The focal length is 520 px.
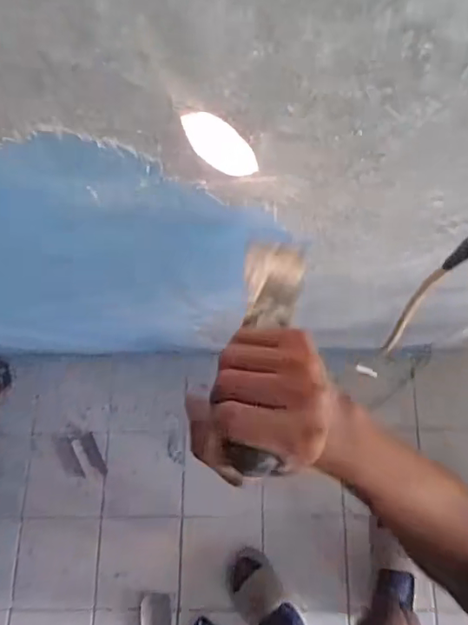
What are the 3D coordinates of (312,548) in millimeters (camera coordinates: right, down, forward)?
(209, 607, 1408)

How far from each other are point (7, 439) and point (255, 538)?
71.9 centimetres

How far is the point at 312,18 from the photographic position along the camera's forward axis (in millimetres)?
202

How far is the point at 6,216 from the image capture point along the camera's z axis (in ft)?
2.375

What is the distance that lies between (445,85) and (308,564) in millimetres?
1386

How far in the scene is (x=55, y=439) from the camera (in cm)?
149.5

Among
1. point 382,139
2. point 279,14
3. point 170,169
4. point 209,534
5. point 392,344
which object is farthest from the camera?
point 209,534

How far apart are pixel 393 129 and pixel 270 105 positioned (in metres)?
0.076

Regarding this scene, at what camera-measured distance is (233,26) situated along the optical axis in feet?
0.685

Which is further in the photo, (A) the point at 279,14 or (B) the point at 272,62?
(B) the point at 272,62

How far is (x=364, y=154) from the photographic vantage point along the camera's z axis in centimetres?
31.5

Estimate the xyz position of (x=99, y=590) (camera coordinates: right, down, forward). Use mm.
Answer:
(-338, 700, 1424)

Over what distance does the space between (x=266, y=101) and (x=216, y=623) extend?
1.426 meters

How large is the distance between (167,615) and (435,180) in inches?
54.12

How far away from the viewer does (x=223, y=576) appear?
141.2 cm

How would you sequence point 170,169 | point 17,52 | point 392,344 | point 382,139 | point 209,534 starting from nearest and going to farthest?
point 17,52, point 382,139, point 170,169, point 392,344, point 209,534

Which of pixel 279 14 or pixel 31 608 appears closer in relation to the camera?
pixel 279 14

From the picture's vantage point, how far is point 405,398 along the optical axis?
142.3cm

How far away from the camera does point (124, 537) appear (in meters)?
1.440

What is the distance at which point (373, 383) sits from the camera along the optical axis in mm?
1444

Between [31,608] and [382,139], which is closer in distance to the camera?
[382,139]

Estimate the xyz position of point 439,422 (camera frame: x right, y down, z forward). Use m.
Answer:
(0.559, 0.291, 1.402)

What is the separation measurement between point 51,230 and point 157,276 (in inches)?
7.16
